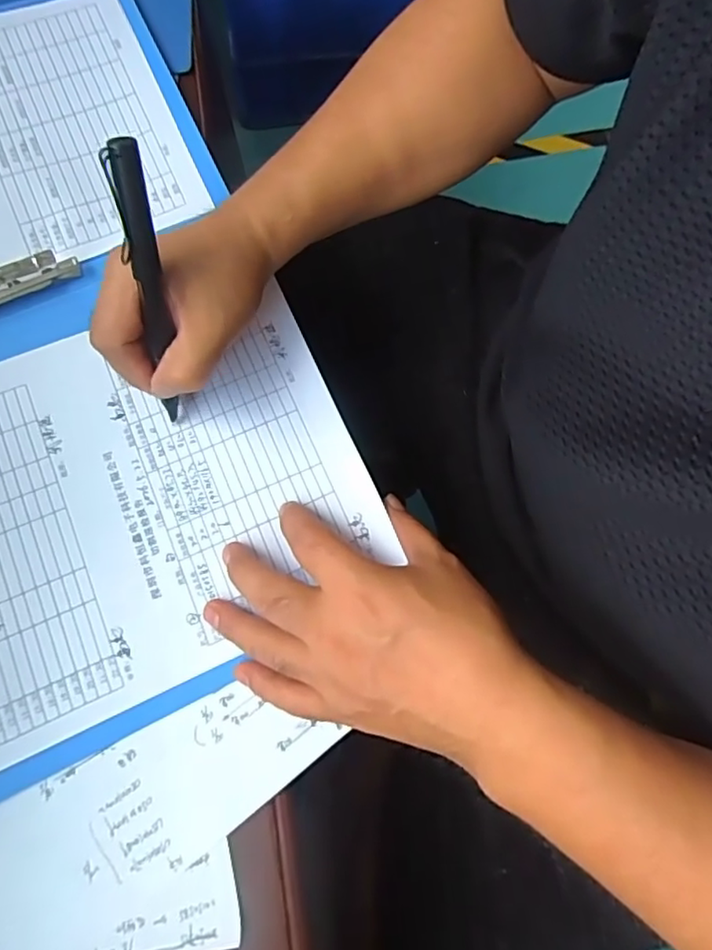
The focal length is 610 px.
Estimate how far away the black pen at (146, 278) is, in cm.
31.0
